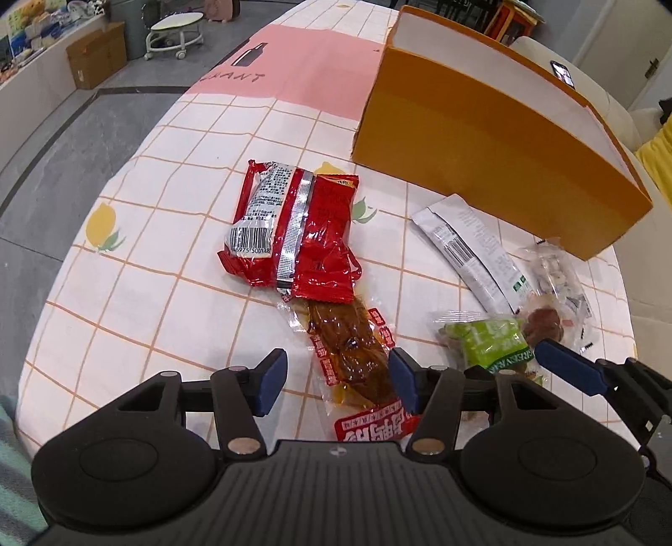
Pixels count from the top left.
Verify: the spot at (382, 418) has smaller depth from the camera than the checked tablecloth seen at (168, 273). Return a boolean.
true

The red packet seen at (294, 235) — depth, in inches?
7.1 in

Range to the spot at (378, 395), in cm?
16.1 cm

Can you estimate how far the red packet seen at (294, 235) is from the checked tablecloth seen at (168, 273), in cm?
8.8 cm

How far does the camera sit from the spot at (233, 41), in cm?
115.8 cm

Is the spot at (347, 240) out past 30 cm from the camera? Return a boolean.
false

